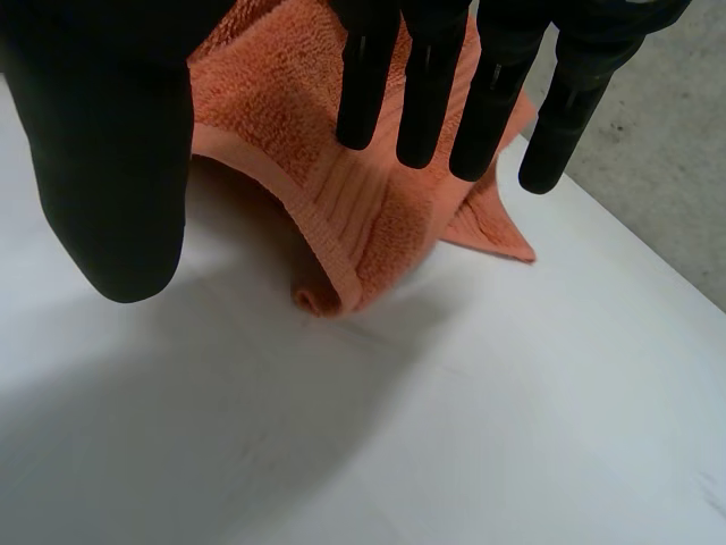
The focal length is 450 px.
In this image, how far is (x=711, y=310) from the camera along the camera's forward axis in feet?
1.603

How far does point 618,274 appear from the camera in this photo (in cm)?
38.3

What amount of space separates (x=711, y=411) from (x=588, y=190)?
1.131 feet

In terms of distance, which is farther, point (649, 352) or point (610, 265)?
point (610, 265)

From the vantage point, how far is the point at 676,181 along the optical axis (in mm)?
509

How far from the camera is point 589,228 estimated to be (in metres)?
0.439

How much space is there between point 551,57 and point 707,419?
1.484 feet

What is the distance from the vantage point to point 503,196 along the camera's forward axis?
355 mm

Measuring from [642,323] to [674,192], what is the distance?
274 mm

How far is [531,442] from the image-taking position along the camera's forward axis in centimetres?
18.7

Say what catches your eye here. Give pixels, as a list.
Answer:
- bench [478, 432]

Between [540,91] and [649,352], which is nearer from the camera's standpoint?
[649,352]

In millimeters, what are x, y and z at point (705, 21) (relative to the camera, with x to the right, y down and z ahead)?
(360, -258, 462)

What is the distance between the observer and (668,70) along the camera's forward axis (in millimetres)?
489

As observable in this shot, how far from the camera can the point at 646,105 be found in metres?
0.508

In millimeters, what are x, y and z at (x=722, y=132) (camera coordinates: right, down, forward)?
(389, -147, 475)

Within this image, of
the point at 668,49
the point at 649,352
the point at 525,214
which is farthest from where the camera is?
the point at 668,49

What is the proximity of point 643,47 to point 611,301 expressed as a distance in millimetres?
348
